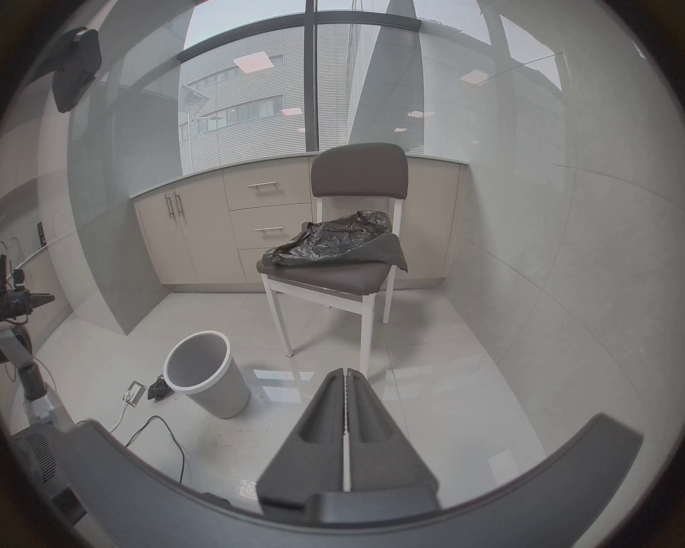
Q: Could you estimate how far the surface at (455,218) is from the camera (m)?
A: 0.892 meters
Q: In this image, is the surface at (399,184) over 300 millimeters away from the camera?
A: yep
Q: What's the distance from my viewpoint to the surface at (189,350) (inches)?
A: 19.3 inches
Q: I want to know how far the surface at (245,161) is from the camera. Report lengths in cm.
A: 73.5 centimeters
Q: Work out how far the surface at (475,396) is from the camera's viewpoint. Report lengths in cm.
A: 52.4 centimeters
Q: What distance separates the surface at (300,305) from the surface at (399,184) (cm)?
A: 81.2 centimeters
